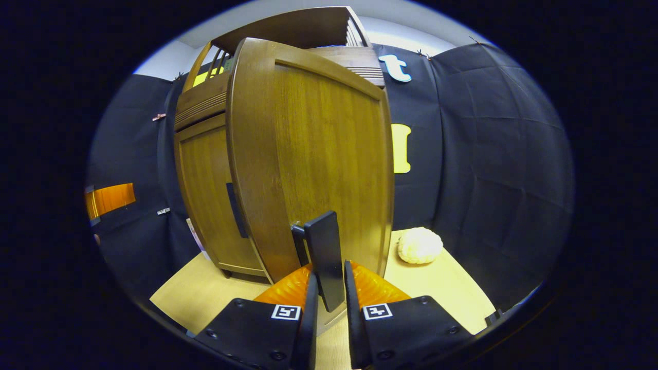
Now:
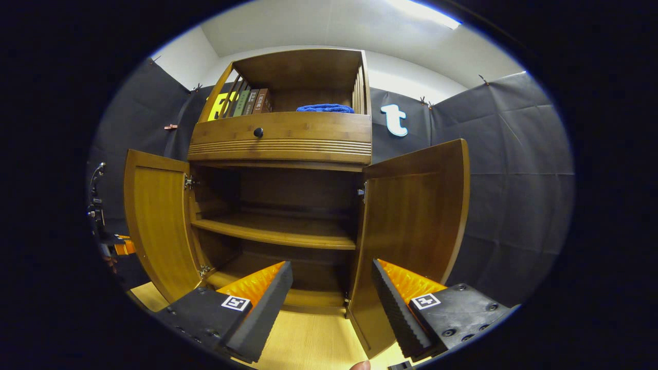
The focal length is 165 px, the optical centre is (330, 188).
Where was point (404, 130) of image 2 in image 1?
[407, 77]
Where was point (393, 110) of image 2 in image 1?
[392, 59]
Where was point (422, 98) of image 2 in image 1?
[419, 51]
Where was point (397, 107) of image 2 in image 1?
[395, 57]
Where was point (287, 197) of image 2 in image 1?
hidden
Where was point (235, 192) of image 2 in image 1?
hidden
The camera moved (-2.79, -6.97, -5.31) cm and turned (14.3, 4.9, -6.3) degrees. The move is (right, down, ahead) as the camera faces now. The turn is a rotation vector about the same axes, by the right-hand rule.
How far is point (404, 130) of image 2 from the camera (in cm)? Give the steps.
In image 1: (407, 77)
Lens distortion: too large to triangulate
Depth ≈ 96.3 cm
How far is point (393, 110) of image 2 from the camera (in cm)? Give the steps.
In image 1: (392, 59)
Lens distortion: too large to triangulate
Depth ≈ 96.1 cm
